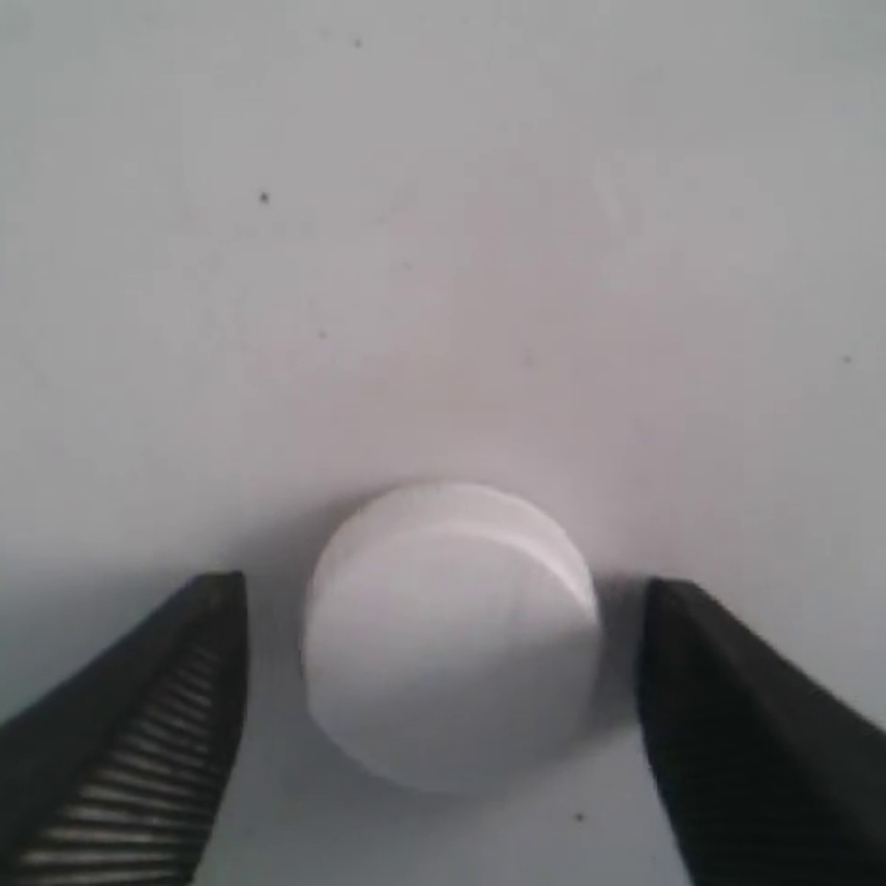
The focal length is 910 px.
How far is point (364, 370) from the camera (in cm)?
12.1
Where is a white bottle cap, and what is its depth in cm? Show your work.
Location: (449, 637)
Edge pixels: (455, 795), (484, 486)
Size in the image = sqrt((484 - 455)^2 + (795 - 486)^2) = 310 px
Actual size ≈ 3.8 cm
Distance = focal length * actual size / size in the image = 910 * 3.8 / 310 = 11.2 cm
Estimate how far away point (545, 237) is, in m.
0.115
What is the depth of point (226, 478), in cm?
12.6
